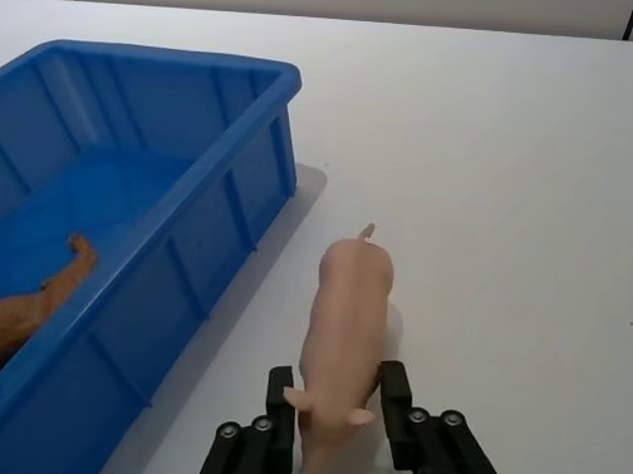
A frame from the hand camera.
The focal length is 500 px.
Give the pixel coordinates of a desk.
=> (526, 142)
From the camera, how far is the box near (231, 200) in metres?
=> 0.229
